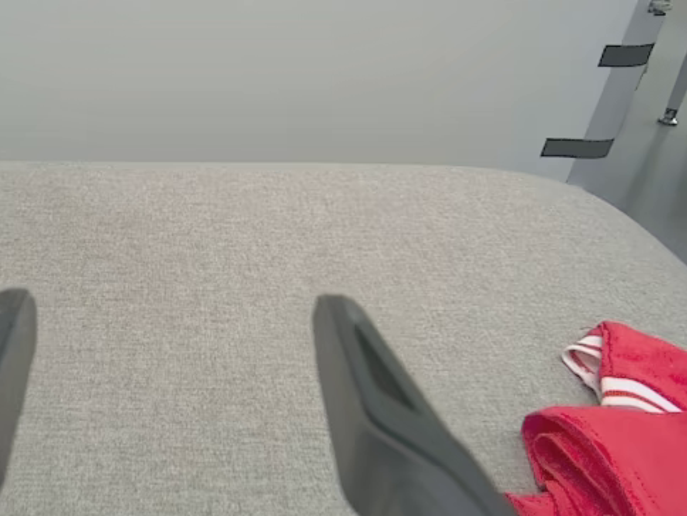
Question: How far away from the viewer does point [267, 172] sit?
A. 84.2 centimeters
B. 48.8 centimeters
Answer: B.

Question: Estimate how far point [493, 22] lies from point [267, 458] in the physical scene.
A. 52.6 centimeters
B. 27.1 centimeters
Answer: A.

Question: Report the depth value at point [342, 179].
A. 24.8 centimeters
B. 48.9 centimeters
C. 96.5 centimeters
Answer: B.

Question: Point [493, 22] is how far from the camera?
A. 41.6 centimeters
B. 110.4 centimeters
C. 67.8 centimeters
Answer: C.

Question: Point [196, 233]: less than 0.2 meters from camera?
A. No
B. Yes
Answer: A.

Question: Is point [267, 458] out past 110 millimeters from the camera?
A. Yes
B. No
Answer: A.

